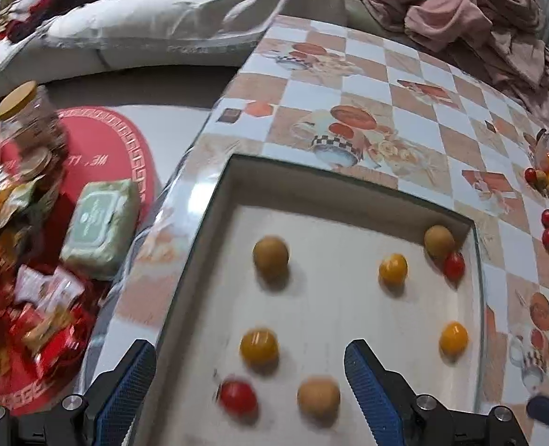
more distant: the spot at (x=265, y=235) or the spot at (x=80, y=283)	The spot at (x=80, y=283).
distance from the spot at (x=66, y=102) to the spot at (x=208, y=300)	163.3 centimetres.
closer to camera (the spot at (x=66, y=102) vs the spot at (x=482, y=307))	The spot at (x=482, y=307).
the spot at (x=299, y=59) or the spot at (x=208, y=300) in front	The spot at (x=208, y=300).
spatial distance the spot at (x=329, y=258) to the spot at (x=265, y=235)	5.1 centimetres.
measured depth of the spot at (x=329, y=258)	21.3 centimetres.
